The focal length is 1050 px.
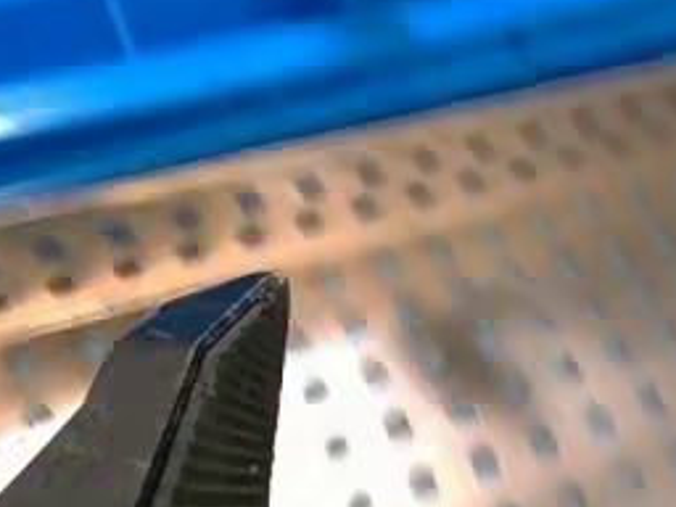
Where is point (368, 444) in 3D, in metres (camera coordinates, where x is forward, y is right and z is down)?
(0.227, 0.007, 0.041)

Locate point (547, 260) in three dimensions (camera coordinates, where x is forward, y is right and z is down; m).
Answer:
(0.258, 0.053, 0.001)

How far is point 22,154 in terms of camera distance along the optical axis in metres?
0.22

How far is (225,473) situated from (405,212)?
0.18 m

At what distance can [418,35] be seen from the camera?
0.23 m

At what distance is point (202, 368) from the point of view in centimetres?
8.2

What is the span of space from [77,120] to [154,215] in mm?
32

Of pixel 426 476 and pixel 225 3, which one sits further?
pixel 225 3

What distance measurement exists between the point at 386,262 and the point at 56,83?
0.09 m

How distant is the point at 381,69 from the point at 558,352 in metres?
0.08

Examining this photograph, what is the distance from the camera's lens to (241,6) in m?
0.28

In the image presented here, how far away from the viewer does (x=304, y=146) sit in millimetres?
233

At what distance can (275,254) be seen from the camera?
9.94 inches

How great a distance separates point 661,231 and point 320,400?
0.10 m

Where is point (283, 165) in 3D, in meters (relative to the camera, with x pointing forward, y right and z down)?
(0.234, -0.012, -0.020)

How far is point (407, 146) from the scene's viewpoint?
24.5 cm

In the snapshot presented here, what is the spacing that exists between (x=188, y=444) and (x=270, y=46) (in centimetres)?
15.7

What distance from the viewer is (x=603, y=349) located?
0.802ft

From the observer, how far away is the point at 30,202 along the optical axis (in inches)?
8.52
